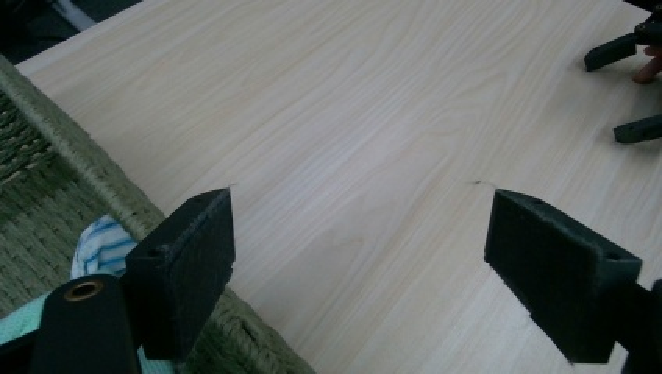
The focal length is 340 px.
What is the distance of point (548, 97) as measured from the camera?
33.5 cm

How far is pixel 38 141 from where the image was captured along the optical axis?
0.848ft

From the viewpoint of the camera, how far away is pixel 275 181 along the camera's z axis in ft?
0.913

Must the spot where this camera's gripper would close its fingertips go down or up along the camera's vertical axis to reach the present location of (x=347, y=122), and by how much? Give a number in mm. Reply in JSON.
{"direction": "up", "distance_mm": 67}

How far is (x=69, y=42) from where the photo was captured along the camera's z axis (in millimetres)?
346

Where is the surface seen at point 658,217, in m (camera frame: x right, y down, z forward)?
(0.269, 0.025, 0.277)

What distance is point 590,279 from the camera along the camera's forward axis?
64mm

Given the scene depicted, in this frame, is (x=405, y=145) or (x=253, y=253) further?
(x=405, y=145)

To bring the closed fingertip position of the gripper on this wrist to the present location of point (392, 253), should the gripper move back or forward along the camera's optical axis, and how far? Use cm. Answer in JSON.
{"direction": "forward", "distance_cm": 14.1}

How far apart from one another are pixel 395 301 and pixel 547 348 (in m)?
0.106

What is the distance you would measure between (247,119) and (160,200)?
10.2 cm

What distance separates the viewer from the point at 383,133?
1.002 feet

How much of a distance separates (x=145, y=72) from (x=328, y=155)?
20.2 cm

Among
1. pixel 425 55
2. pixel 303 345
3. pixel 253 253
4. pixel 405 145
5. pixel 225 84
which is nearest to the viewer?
pixel 303 345

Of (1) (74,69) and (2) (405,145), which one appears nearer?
(2) (405,145)

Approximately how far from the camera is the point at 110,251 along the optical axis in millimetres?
212

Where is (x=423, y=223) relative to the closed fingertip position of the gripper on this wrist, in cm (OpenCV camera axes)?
(6.3, 2.1, 15.3)

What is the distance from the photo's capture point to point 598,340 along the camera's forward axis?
0.066 metres

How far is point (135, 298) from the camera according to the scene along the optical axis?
64 millimetres

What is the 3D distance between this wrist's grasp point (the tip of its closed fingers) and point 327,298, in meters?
0.143

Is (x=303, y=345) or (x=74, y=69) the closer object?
(x=303, y=345)

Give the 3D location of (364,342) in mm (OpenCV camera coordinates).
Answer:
(22, 104, 226)

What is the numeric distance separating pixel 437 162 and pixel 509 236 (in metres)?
0.214

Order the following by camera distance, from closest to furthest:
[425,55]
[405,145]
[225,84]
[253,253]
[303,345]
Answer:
[303,345] → [253,253] → [405,145] → [225,84] → [425,55]

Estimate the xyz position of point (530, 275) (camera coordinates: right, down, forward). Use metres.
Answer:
(0.047, 0.021, 0.080)

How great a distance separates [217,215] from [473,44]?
37.6 cm

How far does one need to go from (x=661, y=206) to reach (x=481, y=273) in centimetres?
17.4
